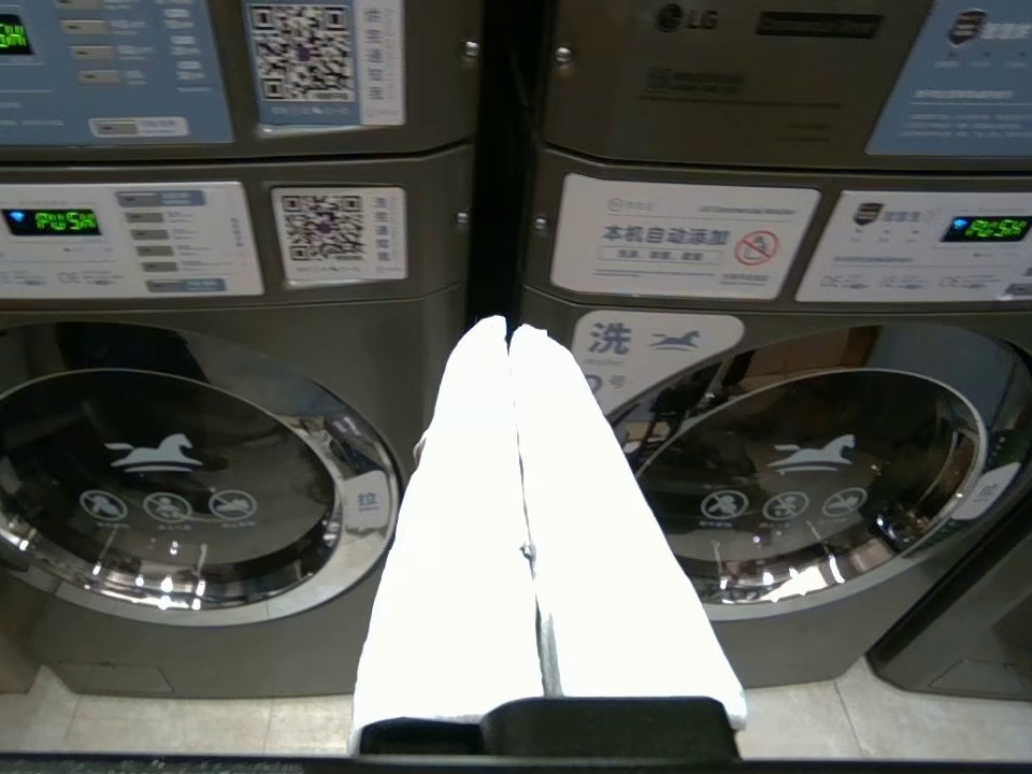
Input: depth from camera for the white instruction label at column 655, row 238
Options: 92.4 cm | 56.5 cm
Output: 56.5 cm
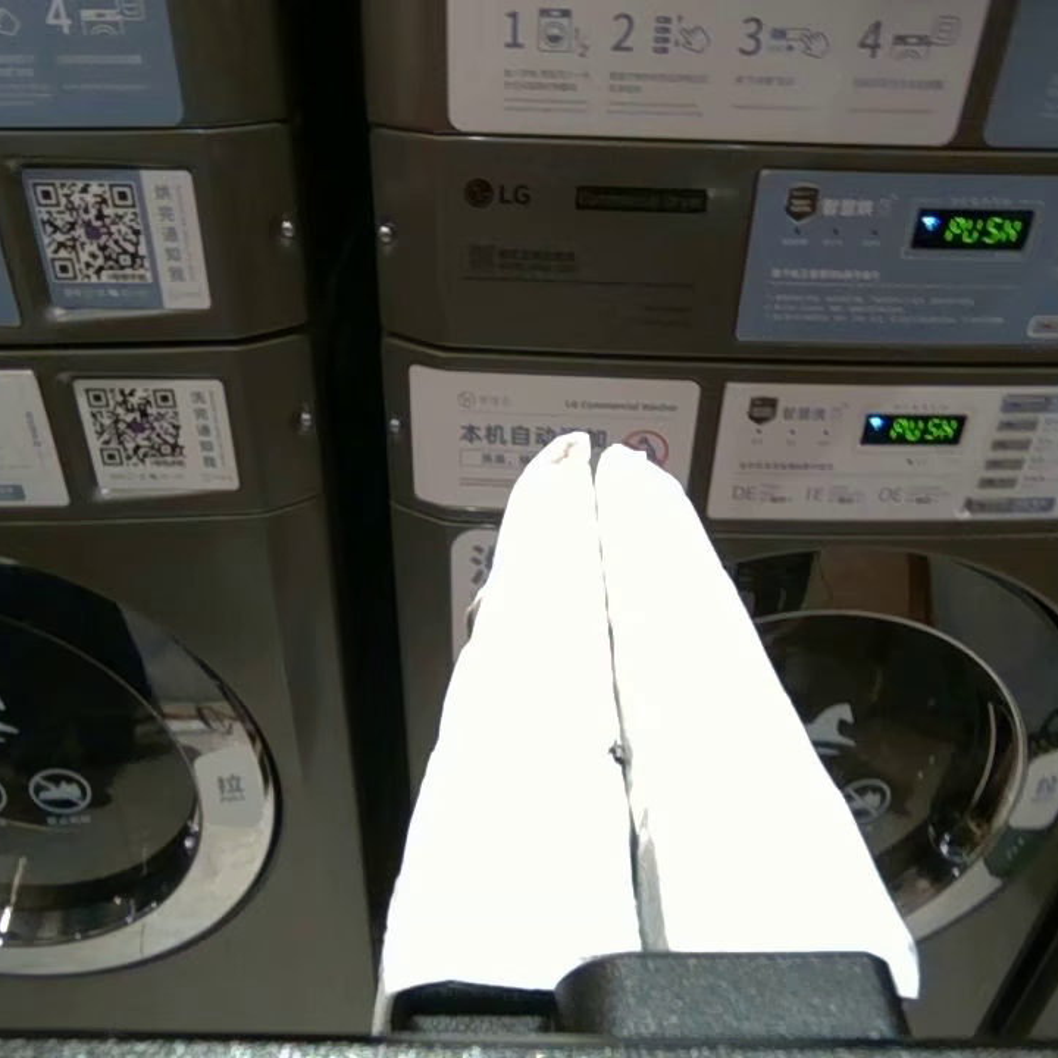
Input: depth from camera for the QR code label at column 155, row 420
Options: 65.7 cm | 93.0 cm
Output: 65.7 cm
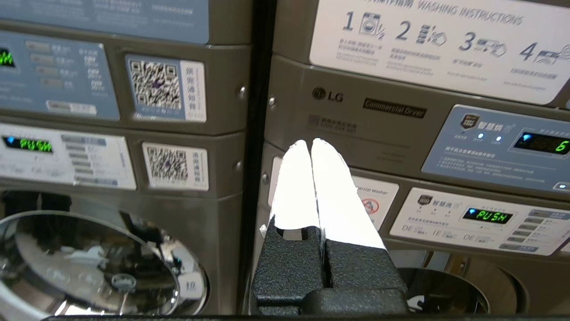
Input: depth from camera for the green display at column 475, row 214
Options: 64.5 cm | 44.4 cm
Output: 44.4 cm
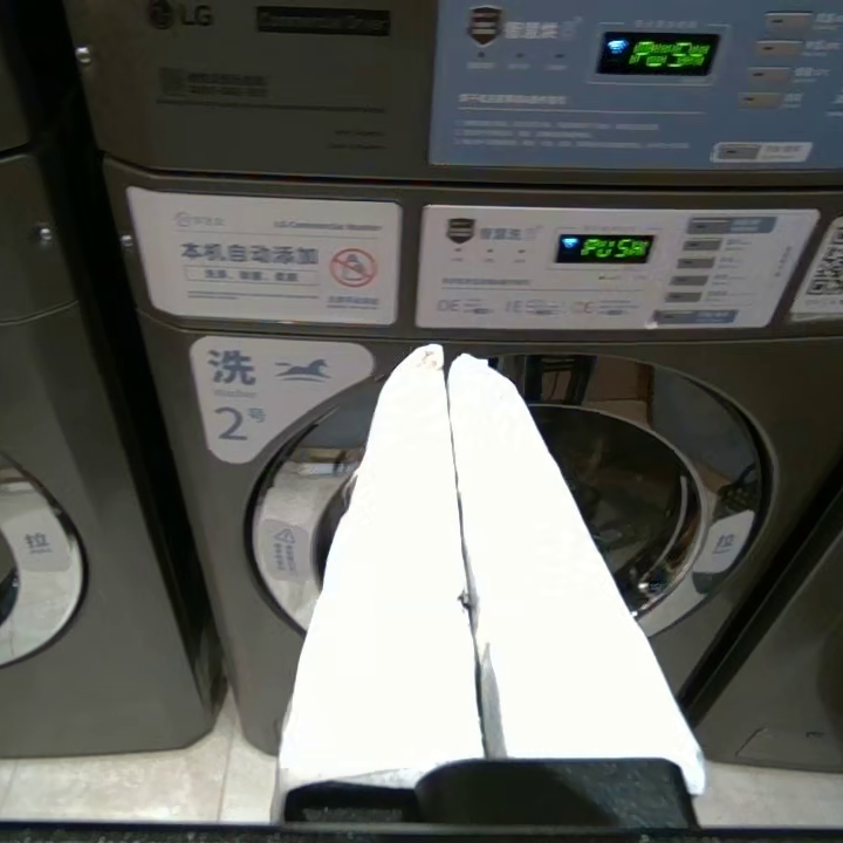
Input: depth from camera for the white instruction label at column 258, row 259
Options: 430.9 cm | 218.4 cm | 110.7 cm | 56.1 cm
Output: 56.1 cm
